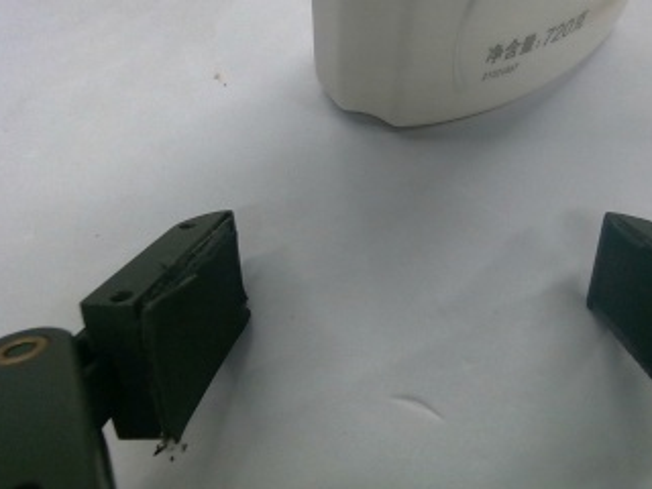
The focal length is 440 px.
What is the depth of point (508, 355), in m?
0.100
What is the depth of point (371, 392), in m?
0.096
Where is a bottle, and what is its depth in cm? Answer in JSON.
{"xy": [426, 62], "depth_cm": 10.0}
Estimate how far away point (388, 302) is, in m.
0.104
